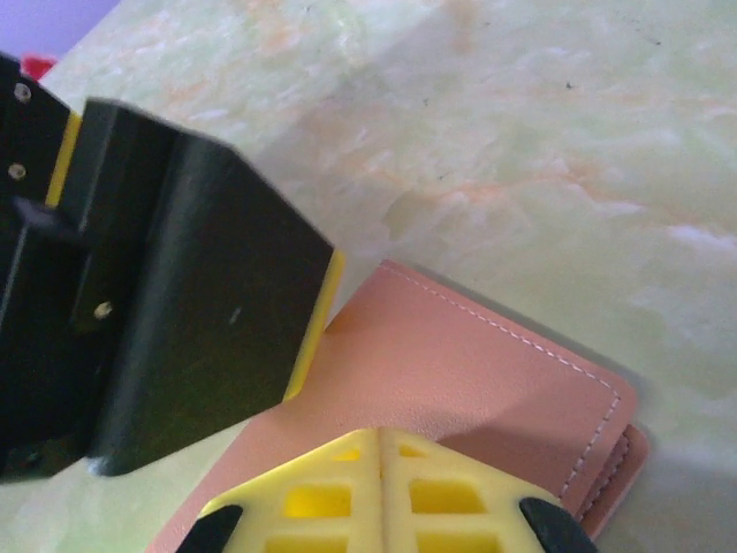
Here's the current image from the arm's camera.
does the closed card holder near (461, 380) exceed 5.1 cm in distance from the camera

yes

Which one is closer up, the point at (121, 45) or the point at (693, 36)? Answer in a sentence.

Of the point at (121, 45) and the point at (693, 36), the lower depth value goes to the point at (693, 36).

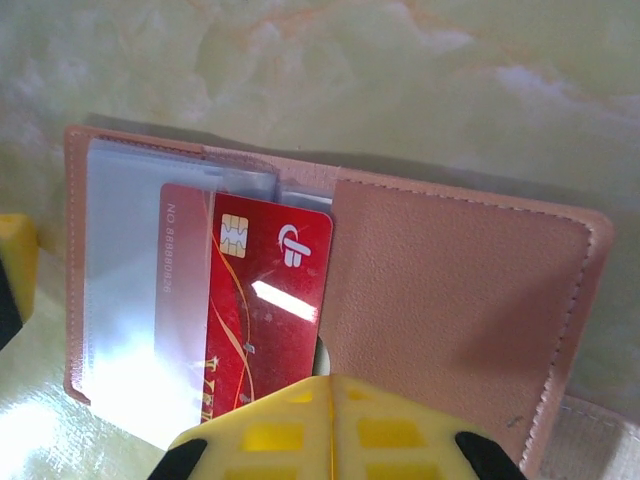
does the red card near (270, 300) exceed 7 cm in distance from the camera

yes

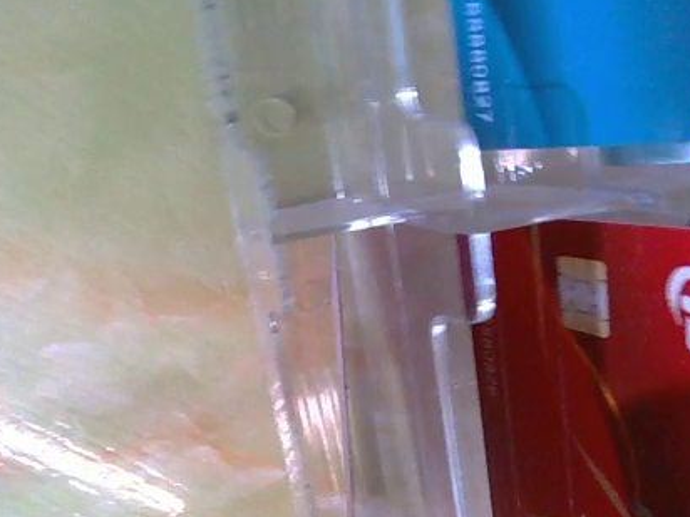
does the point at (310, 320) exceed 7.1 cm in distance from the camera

yes

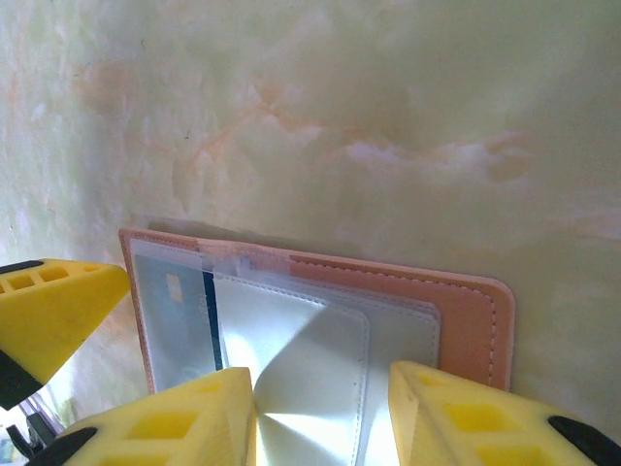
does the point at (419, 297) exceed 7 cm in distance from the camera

yes

